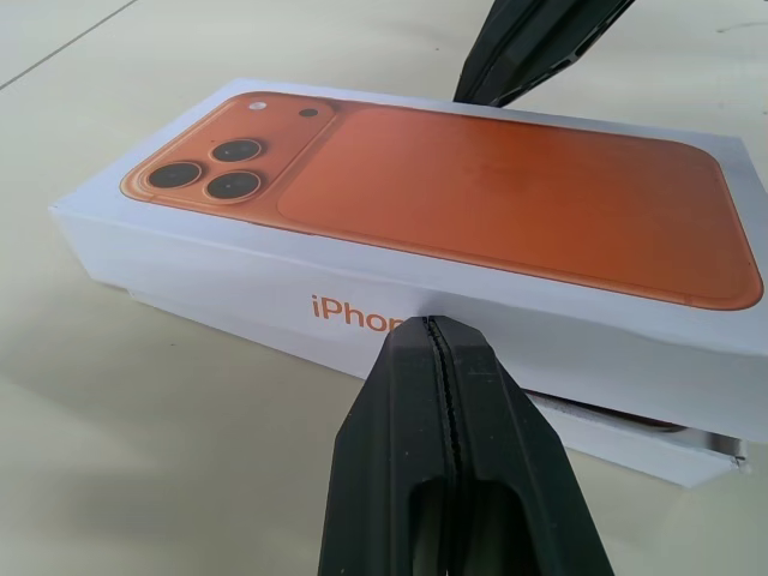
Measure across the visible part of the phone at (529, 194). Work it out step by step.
Actual size ~ 15.5 cm
Edge pixels: (188, 130), (744, 235)
Size in the image = sqrt((744 - 188)**2 + (235 - 130)**2) = 566 px
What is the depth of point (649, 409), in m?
0.100
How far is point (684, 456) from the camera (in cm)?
10.7
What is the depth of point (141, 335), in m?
0.141
